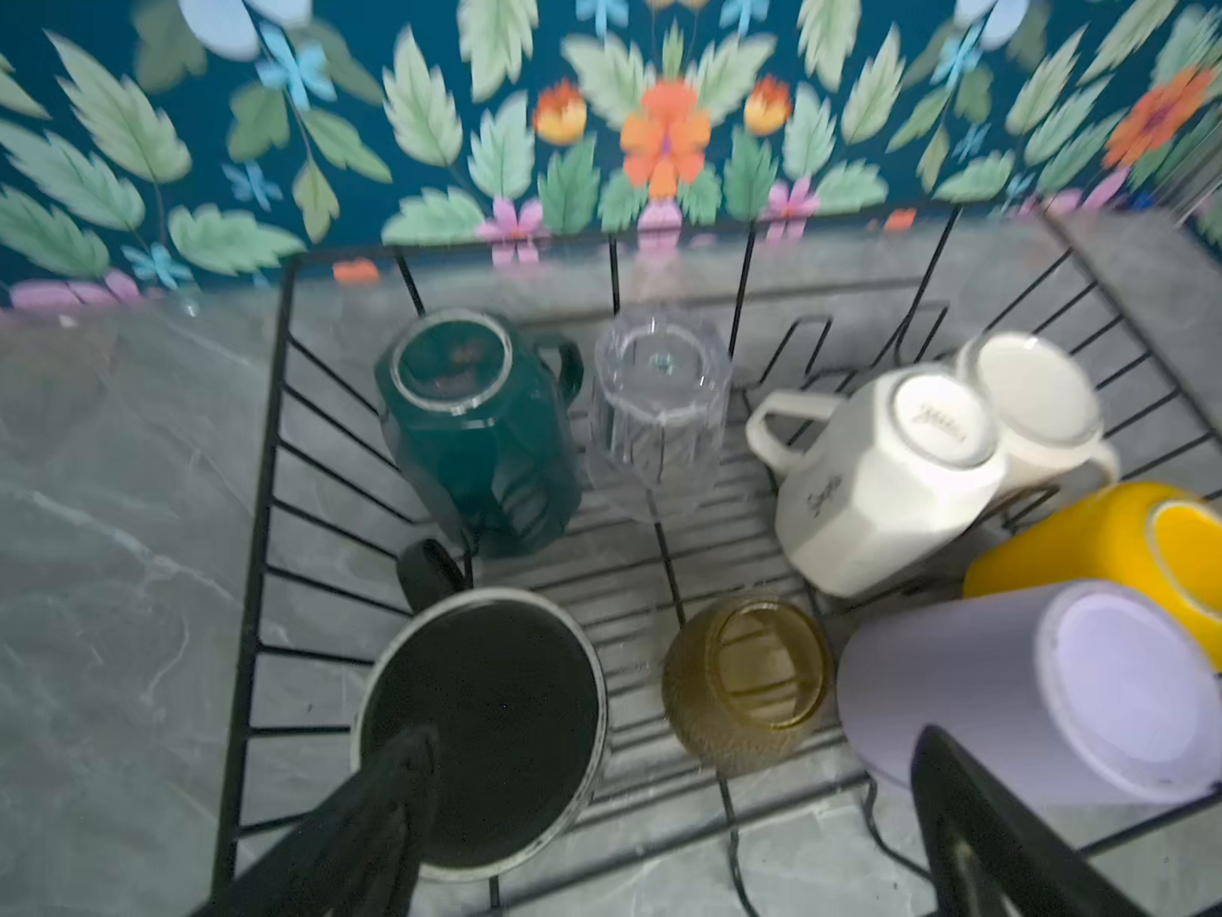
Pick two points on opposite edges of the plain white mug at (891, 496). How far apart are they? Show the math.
Real size ~ 8.0 cm
Opposite edges: (858, 390), (912, 562)
Size in the image = sqrt((912 - 858)**2 + (562 - 390)**2) = 180 px
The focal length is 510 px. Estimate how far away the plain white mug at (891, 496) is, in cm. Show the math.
Distance from the camera = focal length * real size / size in the image = 510 * 8.0 / 180 = 22.7 cm
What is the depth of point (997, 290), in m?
0.466
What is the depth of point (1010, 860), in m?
0.067
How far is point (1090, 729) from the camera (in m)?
0.148
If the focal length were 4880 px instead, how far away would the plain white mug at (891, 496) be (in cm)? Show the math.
Distance from the camera = focal length * real size / size in the image = 4880 * 8.0 / 180 = 216.9 cm
